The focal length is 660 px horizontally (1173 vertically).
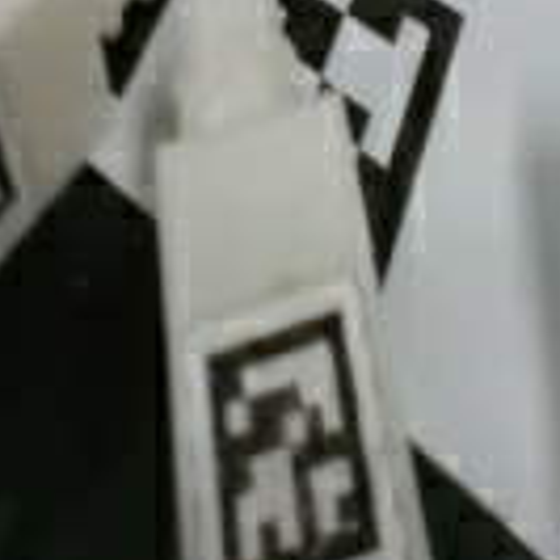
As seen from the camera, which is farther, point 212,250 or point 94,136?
point 94,136

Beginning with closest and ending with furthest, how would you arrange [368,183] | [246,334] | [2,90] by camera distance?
[246,334], [2,90], [368,183]

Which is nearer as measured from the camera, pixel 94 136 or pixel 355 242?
pixel 355 242

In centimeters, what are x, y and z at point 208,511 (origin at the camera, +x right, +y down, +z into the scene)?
(-0.9, 1.7, 8.7)

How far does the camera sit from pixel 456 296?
13.0 cm

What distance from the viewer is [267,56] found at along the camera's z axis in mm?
117

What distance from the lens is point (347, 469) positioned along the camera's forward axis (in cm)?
8.8

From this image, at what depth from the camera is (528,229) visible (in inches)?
5.31

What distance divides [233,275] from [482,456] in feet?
0.172

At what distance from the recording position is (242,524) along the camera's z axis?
0.086m

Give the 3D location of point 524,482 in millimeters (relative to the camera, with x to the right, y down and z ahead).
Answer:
(43, 20, 120)

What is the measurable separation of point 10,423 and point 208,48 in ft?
0.174

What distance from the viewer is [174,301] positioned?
96 mm

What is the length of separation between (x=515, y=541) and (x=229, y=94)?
0.065 meters

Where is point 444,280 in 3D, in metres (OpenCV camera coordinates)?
(0.032, 0.000, 0.131)

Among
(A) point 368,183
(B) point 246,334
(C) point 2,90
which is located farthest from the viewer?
(A) point 368,183

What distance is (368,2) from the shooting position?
15.2 centimetres

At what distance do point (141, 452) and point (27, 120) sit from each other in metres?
0.041

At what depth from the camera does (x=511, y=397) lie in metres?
0.124

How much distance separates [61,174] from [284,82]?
49 millimetres

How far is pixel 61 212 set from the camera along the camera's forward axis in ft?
0.445

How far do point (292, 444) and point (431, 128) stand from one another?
68mm

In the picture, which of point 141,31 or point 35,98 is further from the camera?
point 141,31
